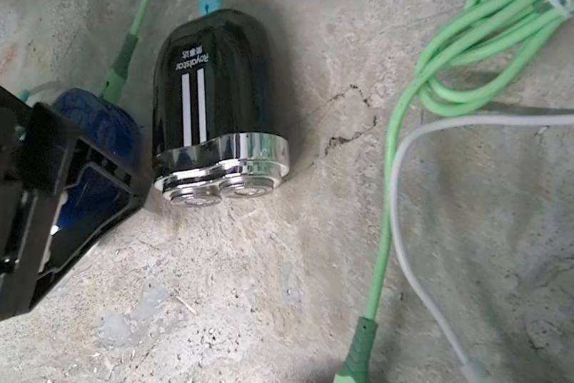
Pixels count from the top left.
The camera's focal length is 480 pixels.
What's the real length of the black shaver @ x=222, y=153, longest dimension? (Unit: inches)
2.7 in.
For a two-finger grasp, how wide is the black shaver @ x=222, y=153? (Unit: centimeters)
4.9 cm.
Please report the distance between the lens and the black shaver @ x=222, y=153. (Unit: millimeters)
178 mm.
